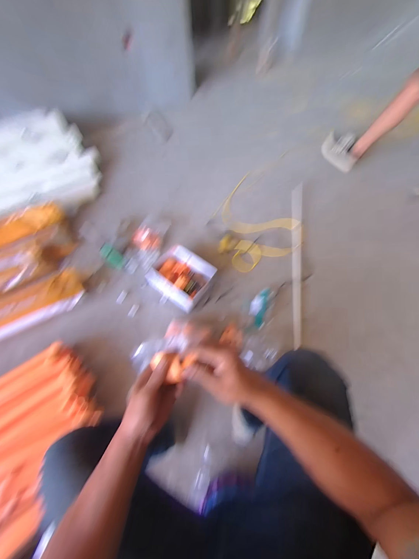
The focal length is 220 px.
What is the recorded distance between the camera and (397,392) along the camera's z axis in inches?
34.11

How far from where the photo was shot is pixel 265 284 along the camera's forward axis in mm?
1073

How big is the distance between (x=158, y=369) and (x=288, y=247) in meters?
1.044

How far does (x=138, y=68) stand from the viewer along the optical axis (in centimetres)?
170.2

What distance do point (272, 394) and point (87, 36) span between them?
2.419 metres

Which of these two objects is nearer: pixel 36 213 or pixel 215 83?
pixel 36 213

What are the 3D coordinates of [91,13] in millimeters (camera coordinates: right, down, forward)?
(-806, -1812, 1488)

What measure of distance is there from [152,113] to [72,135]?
28.75 inches

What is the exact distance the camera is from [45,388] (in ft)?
2.659

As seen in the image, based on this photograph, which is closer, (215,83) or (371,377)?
(371,377)

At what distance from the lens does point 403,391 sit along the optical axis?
0.868 m

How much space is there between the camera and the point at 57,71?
151.3 centimetres

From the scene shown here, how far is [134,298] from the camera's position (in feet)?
3.710

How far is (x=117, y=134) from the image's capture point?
5.080 ft

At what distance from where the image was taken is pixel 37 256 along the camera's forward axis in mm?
1104

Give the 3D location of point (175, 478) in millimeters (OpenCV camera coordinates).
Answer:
(-117, 681, 748)

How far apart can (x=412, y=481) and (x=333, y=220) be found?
1122 millimetres

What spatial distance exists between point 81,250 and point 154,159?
3.144ft

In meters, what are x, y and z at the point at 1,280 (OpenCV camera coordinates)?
(-0.999, 0.003, 1.047)

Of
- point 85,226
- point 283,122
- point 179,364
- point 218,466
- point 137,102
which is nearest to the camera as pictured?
point 179,364

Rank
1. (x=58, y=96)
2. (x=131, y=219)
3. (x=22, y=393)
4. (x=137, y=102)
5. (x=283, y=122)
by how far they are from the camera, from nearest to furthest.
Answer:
(x=22, y=393) → (x=131, y=219) → (x=58, y=96) → (x=137, y=102) → (x=283, y=122)

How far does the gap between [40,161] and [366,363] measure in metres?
2.110
